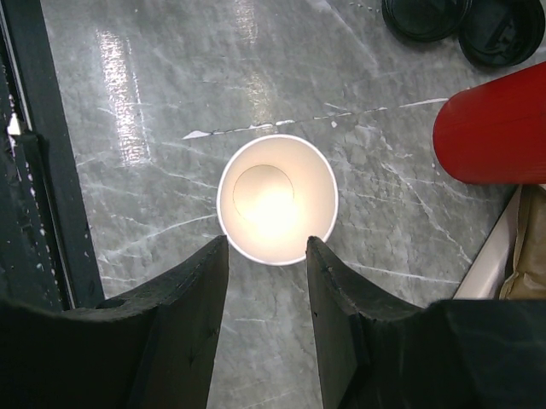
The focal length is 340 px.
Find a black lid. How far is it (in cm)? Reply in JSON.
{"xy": [418, 20], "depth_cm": 34.2}
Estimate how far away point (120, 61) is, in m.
0.313
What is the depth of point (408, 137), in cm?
36.2
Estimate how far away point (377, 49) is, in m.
0.351
